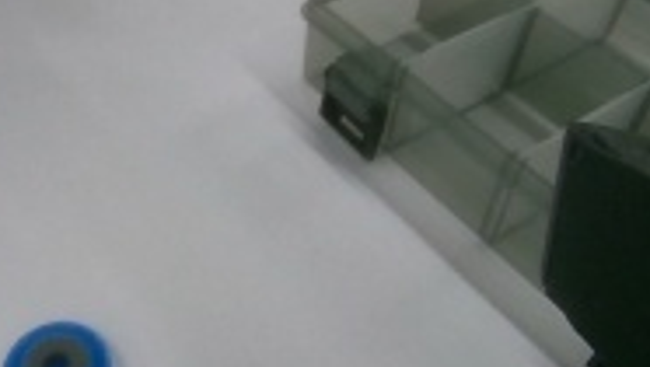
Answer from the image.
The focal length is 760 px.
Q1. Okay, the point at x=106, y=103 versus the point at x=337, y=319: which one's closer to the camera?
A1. point at x=337, y=319

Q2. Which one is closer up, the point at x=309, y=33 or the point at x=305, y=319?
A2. point at x=305, y=319

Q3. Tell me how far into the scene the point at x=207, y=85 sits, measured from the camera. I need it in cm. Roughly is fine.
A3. 29

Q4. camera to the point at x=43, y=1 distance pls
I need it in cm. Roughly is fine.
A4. 32

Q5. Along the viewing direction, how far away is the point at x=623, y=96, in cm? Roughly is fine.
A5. 25

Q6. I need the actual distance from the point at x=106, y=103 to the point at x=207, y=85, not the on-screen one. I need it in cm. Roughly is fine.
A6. 4

